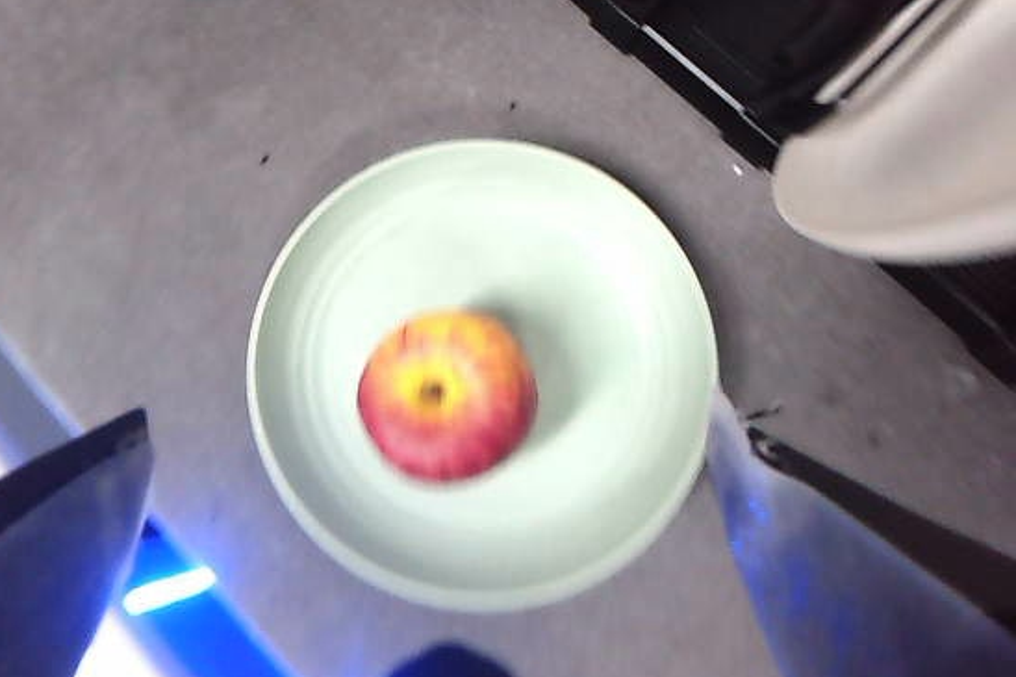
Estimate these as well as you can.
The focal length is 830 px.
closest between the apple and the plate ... the apple
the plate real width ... 19.8 centimetres
